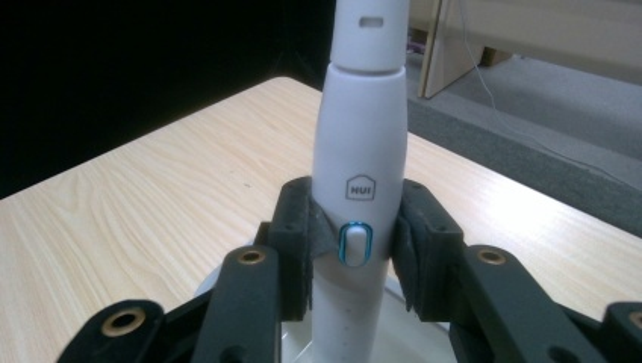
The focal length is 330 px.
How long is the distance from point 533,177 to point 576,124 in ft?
1.593

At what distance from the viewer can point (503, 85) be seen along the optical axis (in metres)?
1.817

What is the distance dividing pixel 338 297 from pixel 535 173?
1.503 m

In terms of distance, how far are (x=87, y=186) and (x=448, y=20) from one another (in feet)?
5.177

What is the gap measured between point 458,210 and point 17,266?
0.425 metres

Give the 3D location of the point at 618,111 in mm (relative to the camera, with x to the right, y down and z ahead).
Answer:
(1461, -344, 1602)

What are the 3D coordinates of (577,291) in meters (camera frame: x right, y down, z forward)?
(0.212, 0.091, 0.269)

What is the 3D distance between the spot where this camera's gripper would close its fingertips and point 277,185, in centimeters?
26.4

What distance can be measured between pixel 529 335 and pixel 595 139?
1850 millimetres

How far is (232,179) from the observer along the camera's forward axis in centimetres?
38.0

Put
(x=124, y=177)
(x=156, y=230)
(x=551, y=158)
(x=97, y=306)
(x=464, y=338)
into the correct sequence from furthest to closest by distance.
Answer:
(x=551, y=158) > (x=124, y=177) > (x=156, y=230) > (x=97, y=306) > (x=464, y=338)

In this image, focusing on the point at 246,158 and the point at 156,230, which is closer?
the point at 156,230

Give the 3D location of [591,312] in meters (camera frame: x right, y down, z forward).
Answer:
(0.212, 0.103, 0.256)

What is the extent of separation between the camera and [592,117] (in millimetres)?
1576

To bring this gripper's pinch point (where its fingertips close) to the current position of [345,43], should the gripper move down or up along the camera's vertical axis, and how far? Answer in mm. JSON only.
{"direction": "up", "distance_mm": 38}

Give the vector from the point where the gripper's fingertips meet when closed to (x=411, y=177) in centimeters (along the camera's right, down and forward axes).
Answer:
(9.4, -1.1, 26.1)

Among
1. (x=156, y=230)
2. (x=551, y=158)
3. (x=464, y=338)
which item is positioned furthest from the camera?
(x=551, y=158)

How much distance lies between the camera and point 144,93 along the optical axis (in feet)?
2.450

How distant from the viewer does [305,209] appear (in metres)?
0.086

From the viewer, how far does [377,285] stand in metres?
0.103

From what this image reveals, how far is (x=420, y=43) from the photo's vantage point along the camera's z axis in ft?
6.846

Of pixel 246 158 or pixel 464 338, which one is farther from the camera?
pixel 246 158

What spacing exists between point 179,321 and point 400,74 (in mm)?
72

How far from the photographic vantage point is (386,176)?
0.086 meters

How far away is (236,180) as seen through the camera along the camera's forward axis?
14.88 inches

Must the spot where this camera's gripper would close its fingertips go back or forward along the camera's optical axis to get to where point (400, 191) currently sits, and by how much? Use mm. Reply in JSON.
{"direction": "back", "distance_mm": 20}

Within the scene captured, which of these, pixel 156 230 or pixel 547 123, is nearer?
pixel 156 230
